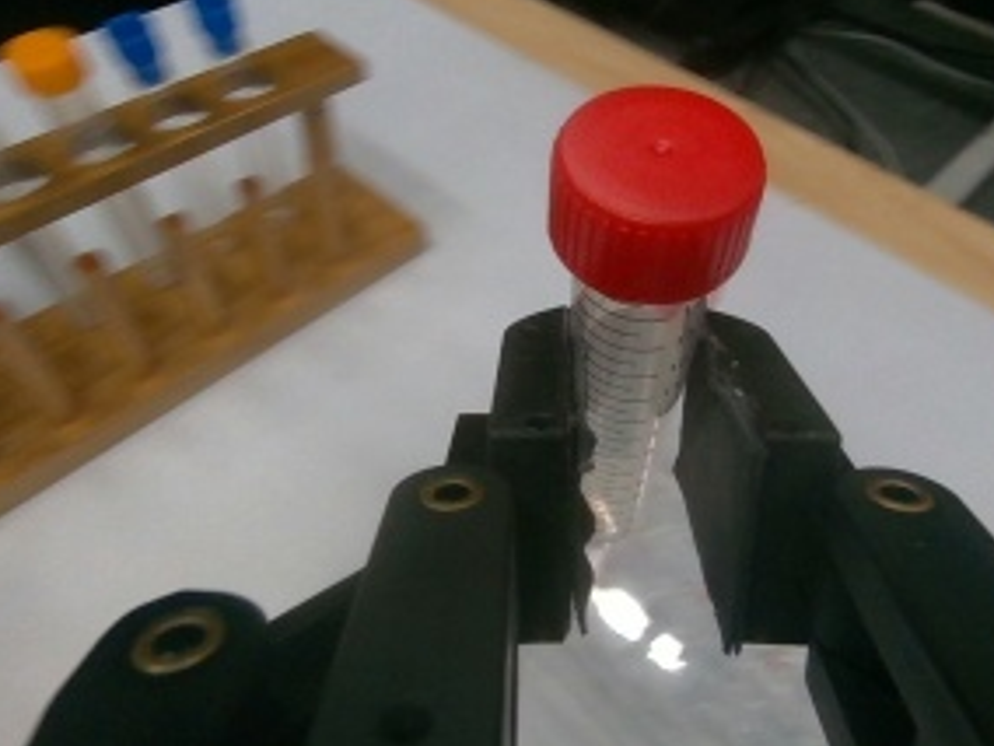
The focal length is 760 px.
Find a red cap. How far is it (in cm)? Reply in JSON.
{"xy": [656, 152], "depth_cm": 6.0}
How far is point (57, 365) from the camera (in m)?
0.288
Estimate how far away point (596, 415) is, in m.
0.092
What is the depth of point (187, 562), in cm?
25.9
